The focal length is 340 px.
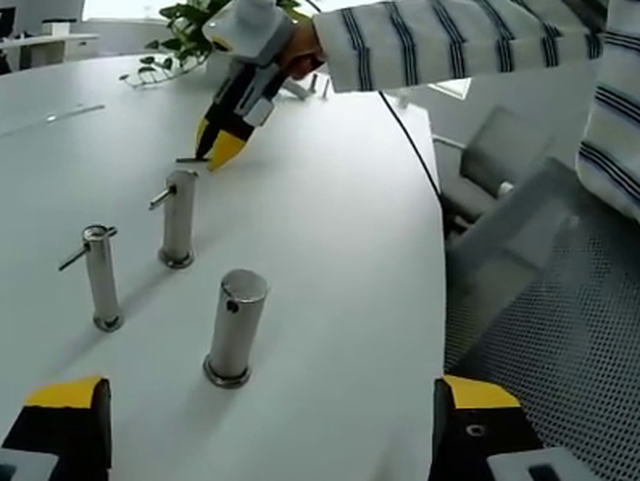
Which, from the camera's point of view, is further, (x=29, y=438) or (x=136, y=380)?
(x=136, y=380)

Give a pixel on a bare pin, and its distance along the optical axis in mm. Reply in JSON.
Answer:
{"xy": [236, 326], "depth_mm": 139}

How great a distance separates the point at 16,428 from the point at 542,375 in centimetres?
27.0

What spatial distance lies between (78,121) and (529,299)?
0.601 m

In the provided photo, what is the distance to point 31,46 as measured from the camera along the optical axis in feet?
6.799

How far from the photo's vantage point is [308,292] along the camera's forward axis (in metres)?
0.244

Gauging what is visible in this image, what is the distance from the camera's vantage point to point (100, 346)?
15.1 centimetres

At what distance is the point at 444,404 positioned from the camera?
0.325 feet

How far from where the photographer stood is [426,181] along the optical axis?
1.863ft

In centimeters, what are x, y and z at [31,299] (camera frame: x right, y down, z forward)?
(-17.4, 3.8, 15.1)

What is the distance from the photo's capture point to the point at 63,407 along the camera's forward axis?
7.0 centimetres

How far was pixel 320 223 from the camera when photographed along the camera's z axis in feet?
1.089

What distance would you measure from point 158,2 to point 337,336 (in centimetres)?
354.0

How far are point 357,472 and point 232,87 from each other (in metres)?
0.360

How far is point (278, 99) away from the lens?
80.9cm

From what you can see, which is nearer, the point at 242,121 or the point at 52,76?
the point at 242,121

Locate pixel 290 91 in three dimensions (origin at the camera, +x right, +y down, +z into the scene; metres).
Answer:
(-0.071, -0.414, 0.883)

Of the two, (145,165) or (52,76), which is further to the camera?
(52,76)
